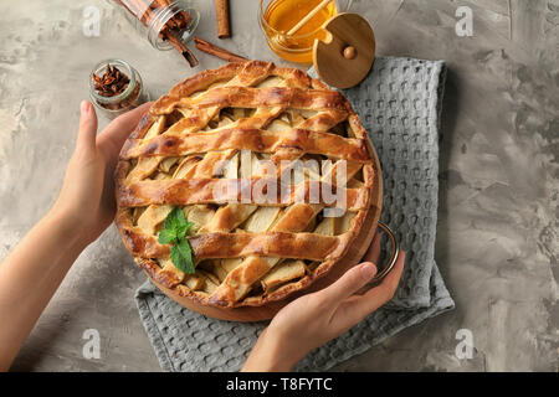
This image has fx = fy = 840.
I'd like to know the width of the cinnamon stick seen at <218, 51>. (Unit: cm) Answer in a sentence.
The cinnamon stick seen at <218, 51> has a width of 1 centimetre.
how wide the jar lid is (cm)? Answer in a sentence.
The width across the jar lid works out to 7 centimetres.
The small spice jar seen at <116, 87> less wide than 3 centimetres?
no
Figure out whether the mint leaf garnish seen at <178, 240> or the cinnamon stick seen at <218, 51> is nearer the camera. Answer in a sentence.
Of the cinnamon stick seen at <218, 51> and the mint leaf garnish seen at <178, 240>, the lower depth value goes to the mint leaf garnish.
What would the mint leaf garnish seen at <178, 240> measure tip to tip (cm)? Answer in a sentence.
The estimate for the length of the mint leaf garnish seen at <178, 240> is 6 centimetres.
